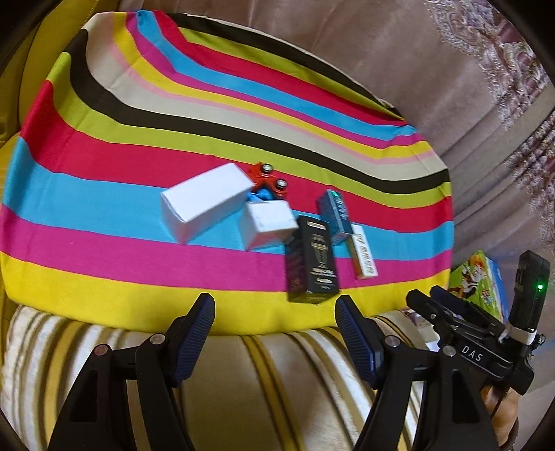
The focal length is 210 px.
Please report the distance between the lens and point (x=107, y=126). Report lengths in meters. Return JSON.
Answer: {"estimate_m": 0.191}
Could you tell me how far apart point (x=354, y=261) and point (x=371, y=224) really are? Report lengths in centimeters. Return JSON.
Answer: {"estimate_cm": 11.4}
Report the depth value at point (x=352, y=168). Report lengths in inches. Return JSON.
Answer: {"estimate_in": 16.8}
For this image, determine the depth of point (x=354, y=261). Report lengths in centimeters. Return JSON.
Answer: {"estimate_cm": 27.3}
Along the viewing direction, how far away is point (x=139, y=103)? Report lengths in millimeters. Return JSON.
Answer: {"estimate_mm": 236}
